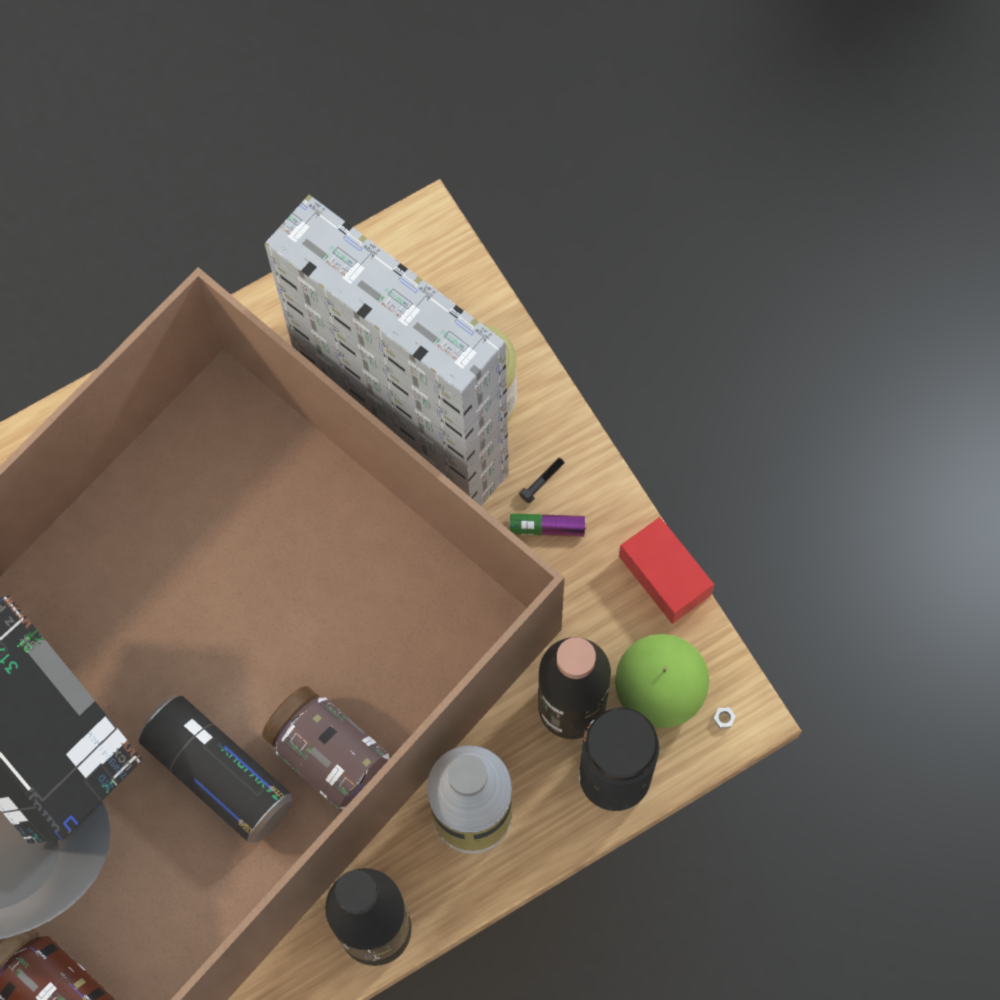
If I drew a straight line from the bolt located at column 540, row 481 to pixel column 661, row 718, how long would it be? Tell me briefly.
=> Roughly 24 cm in a straight line.
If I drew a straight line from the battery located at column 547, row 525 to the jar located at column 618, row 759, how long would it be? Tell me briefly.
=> Roughly 27 cm in a straight line.
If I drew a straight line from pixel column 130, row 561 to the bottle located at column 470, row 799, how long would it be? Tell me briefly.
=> Roughly 41 cm in a straight line.
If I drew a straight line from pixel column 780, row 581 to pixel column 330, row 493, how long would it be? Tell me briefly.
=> Roughly 92 cm in a straight line.
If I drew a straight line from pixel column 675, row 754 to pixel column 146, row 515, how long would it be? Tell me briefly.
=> Roughly 50 cm in a straight line.
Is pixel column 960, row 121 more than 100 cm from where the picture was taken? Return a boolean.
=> True
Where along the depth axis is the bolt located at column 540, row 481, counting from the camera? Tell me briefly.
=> 202 cm, roughly.
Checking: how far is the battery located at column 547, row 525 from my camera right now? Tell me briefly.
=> 200 cm, roughly.
